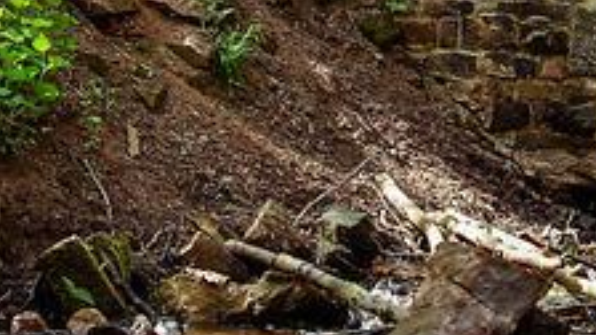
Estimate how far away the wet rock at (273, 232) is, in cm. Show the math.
Edges: (245, 229), (311, 250)
True size ≈ 28.8 cm
Size in the image = sqrt((311 - 245)^2 + (250 - 229)^2) = 69 px
Focal length ≈ 1420 px
Distance = focal length * true size / size in the image = 1420 * 28.8 / 69 = 592.7 cm
